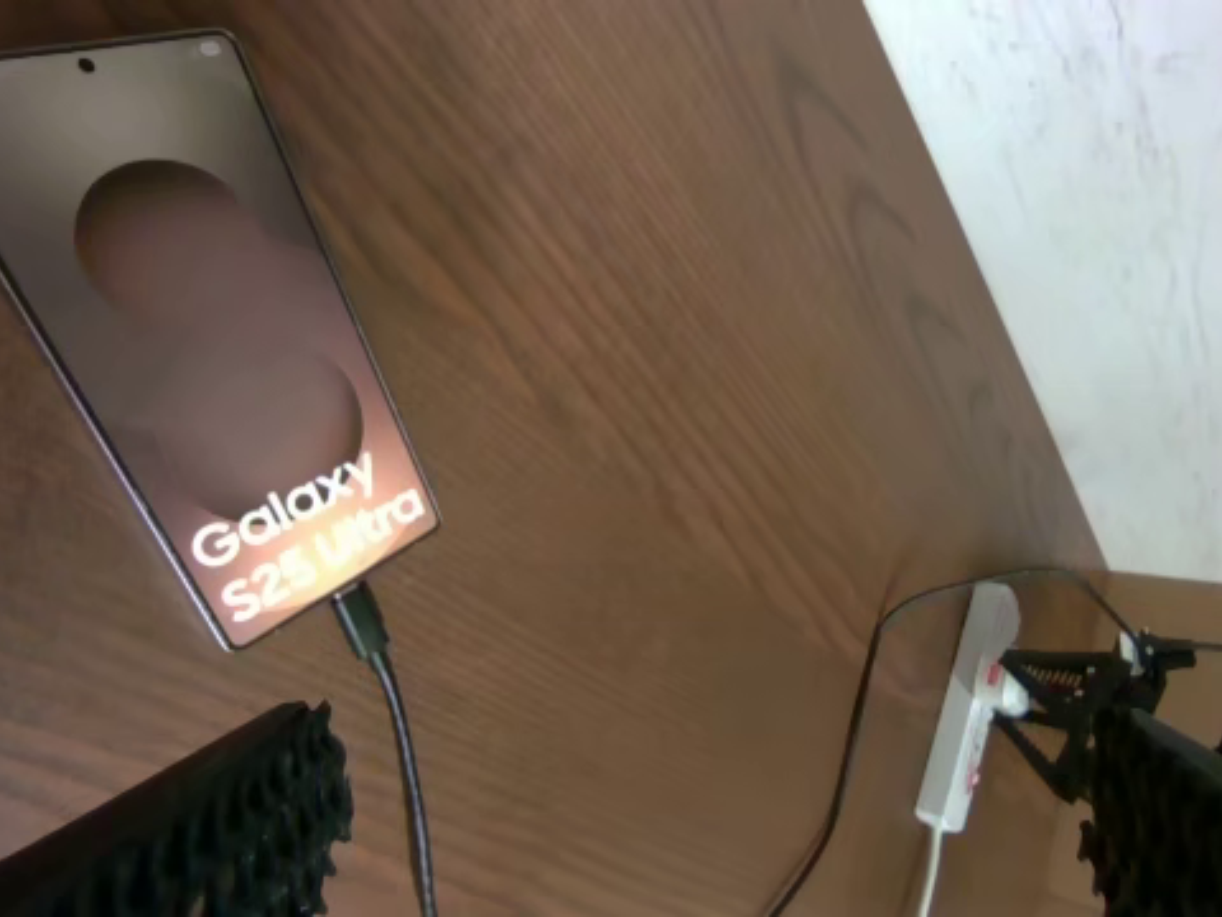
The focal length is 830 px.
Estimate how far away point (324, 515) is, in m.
0.26
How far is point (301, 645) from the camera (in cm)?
26.5
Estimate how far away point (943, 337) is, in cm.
63.8
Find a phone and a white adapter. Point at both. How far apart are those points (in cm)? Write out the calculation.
Phone: pixel (103, 149), depth ~ 20.7 cm
White adapter: pixel (986, 691), depth ~ 66.6 cm
Offset across the image ~ 45.2 cm
Depth offset = 66.6 - 20.7 = 45.9 cm
Distance = sqrt(offset across the image**2 + depth offset**2) = sqrt(45.2**2 + 45.9**2) = 64.4 cm
